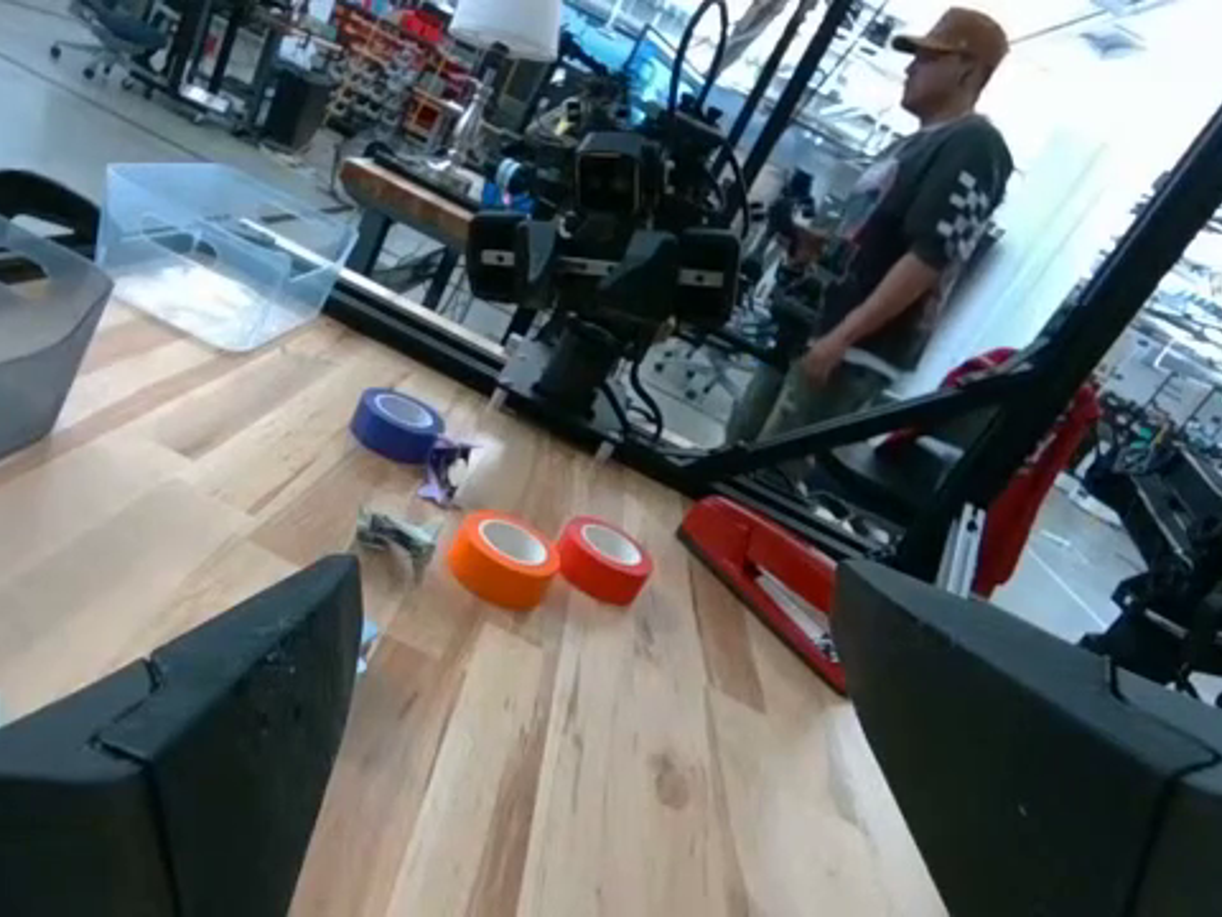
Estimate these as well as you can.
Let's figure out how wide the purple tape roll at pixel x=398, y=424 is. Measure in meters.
roughly 0.059 m
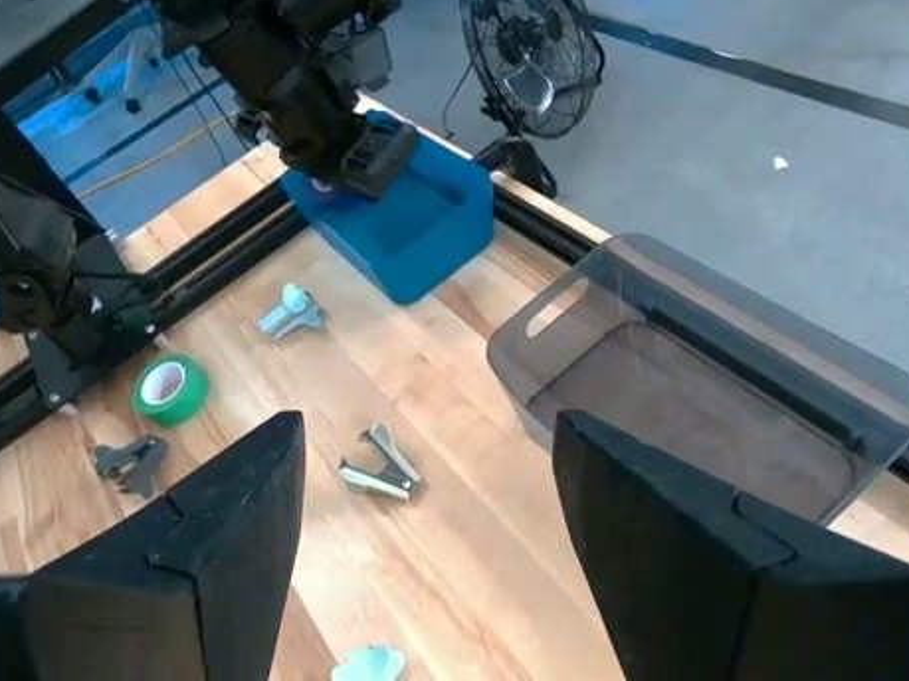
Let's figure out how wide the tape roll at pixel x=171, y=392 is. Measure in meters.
roughly 0.059 m
